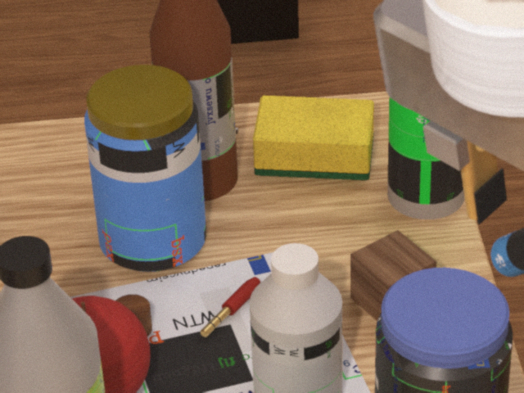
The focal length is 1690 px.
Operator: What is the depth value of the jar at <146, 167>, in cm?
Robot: About 118 centimeters.
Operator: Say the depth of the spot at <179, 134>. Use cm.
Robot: About 118 centimeters.
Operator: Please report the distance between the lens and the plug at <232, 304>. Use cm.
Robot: About 121 centimeters.
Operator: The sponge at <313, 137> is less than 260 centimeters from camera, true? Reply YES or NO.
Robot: YES.
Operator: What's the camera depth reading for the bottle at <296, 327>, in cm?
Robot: About 107 centimeters.
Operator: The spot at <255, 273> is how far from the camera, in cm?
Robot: About 125 centimeters.
